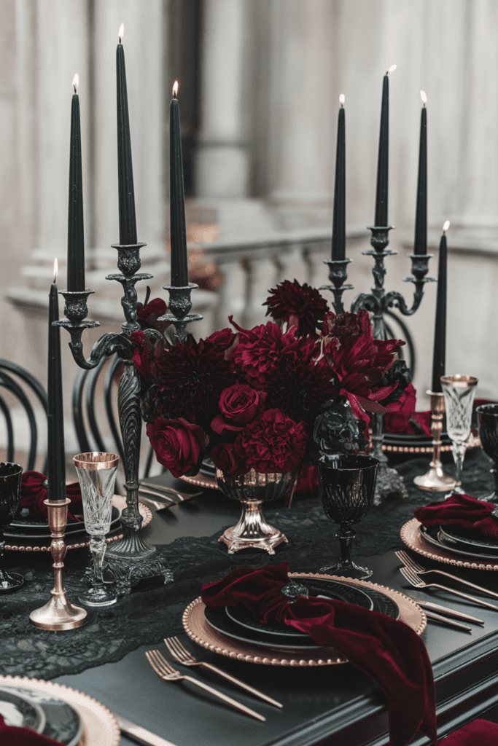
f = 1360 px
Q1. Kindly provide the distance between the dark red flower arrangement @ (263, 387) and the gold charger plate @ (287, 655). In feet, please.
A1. 1.4

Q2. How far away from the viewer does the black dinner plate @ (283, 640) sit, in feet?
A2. 6.0

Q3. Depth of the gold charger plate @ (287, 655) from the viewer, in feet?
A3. 6.0

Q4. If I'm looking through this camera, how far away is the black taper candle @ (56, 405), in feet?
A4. 6.3

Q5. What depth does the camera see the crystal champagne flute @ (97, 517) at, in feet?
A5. 6.5

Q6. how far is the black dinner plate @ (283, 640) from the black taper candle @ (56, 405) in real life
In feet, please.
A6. 1.5

